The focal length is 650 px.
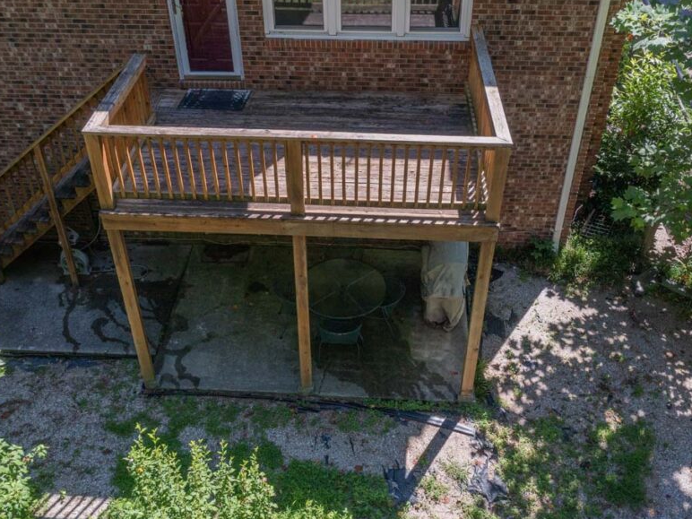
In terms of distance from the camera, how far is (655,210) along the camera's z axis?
26.5 ft

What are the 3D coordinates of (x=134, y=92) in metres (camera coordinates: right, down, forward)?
(-2.58, -2.04, 8.07)

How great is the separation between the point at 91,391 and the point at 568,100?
293 inches

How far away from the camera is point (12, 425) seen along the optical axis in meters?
7.89

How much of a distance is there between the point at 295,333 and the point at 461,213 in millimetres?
3364

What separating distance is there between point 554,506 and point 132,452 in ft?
15.0

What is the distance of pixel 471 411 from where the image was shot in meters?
8.04

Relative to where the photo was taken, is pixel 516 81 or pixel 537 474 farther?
pixel 516 81

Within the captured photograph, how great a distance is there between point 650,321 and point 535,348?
190cm

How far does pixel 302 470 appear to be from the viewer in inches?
288

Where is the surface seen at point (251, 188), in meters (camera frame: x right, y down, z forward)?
(-1.00, -0.75, 6.96)

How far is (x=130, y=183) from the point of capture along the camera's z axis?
7.09 m

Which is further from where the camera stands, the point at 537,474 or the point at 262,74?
the point at 262,74

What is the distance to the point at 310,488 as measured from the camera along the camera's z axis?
713 centimetres

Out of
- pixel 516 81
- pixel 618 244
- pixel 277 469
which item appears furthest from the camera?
pixel 618 244

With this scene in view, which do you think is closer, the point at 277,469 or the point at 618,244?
the point at 277,469

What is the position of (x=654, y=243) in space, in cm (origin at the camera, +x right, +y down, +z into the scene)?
(519, -27, 1082)

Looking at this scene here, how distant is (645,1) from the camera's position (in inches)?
735

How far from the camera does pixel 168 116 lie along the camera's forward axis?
339 inches

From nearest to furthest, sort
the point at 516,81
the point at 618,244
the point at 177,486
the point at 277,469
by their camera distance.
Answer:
the point at 177,486 → the point at 277,469 → the point at 516,81 → the point at 618,244

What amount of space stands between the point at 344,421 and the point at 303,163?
10.3ft

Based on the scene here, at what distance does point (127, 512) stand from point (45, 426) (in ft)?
12.5

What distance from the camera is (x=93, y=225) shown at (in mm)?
10785
